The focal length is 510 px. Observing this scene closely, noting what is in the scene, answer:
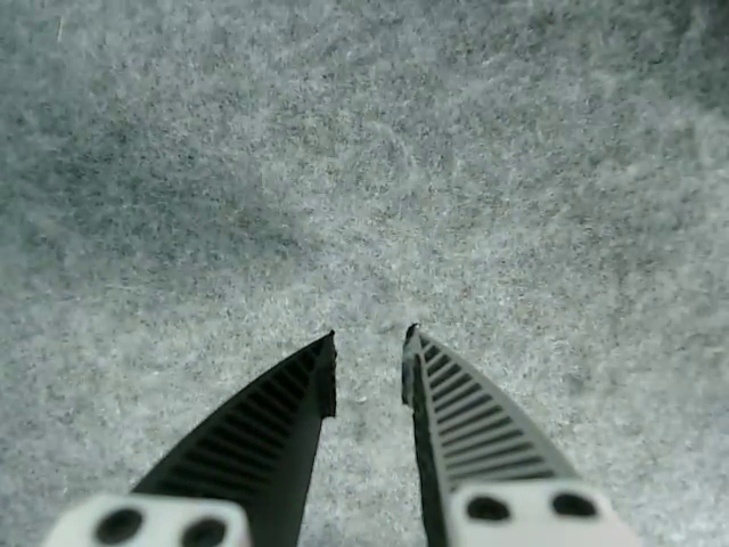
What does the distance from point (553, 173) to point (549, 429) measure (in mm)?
85

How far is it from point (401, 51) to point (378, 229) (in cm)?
5.1

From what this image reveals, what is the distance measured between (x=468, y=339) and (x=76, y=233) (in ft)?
0.427

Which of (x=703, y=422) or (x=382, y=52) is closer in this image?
(x=382, y=52)

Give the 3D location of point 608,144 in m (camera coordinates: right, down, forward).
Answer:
(0.070, -0.037, 0.148)

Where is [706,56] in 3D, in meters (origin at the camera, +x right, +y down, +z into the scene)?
(0.094, -0.060, 0.140)

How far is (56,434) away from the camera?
7.31 inches

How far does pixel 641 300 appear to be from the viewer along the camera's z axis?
0.525 ft

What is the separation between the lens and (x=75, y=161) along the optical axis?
159 millimetres

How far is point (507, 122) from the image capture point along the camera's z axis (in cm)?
14.8

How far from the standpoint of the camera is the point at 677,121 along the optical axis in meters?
0.146

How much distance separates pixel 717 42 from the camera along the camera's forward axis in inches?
5.49

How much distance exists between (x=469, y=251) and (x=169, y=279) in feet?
0.317

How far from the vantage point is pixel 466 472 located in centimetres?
8.1

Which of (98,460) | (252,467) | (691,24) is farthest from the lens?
(98,460)

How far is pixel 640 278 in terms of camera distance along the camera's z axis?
0.519ft

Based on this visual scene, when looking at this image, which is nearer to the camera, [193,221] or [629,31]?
[629,31]

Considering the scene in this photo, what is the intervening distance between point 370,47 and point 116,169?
8.5 cm

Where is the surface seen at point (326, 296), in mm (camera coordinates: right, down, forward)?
(-12, 7, 166)

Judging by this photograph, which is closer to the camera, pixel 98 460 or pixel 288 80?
pixel 288 80

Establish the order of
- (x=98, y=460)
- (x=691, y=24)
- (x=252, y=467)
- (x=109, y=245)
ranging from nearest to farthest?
(x=252, y=467) < (x=691, y=24) < (x=109, y=245) < (x=98, y=460)

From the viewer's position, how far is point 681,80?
0.143m
